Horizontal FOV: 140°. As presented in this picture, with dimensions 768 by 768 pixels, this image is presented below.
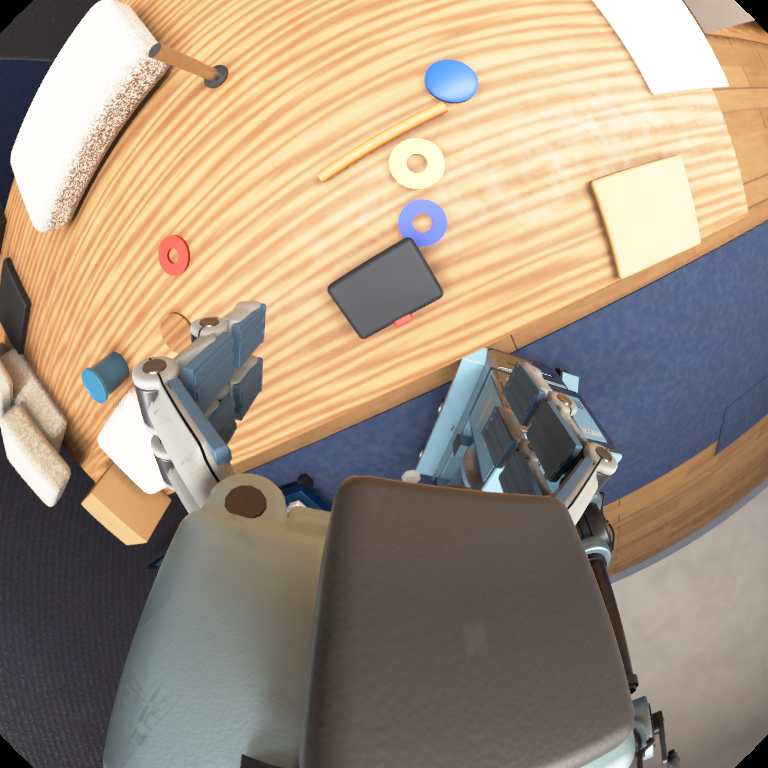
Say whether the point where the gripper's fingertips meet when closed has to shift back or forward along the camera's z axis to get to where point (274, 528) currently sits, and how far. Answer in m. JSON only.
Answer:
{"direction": "back", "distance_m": 0.104}

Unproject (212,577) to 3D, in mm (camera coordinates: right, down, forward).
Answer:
(-25, 28, 35)

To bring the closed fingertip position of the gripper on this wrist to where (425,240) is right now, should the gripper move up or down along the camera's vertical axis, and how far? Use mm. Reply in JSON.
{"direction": "up", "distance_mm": 177}

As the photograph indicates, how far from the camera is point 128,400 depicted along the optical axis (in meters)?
0.49

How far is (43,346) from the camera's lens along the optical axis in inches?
20.61

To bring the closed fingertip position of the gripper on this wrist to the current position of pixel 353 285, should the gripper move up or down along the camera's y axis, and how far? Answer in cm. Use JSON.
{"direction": "up", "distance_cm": 12.0}

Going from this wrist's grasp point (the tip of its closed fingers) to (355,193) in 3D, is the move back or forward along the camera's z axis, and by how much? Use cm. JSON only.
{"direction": "forward", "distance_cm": 19.4}

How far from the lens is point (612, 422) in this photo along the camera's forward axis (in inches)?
54.45

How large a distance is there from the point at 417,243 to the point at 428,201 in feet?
0.19

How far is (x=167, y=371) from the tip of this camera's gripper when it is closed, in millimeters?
98

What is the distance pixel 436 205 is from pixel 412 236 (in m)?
0.05

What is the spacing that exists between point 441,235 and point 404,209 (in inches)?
2.24

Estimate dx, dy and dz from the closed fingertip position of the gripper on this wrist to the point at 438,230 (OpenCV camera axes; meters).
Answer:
(0.067, -0.188, 0.207)

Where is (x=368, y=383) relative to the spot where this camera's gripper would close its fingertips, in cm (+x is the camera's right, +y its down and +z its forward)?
(-2.5, 0.4, 34.4)

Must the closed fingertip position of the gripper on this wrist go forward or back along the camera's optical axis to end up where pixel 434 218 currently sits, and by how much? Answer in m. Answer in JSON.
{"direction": "forward", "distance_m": 0.199}

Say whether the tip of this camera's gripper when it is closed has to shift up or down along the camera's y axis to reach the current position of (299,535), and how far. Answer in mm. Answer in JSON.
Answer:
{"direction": "down", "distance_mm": 29}

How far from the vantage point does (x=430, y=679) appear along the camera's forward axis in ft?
0.05

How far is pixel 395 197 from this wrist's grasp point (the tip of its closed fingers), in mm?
300

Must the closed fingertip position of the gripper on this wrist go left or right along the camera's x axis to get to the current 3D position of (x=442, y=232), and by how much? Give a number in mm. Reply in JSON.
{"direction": "right", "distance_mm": 73}

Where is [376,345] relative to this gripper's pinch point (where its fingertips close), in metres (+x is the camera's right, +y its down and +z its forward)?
(-0.012, -0.052, 0.308)
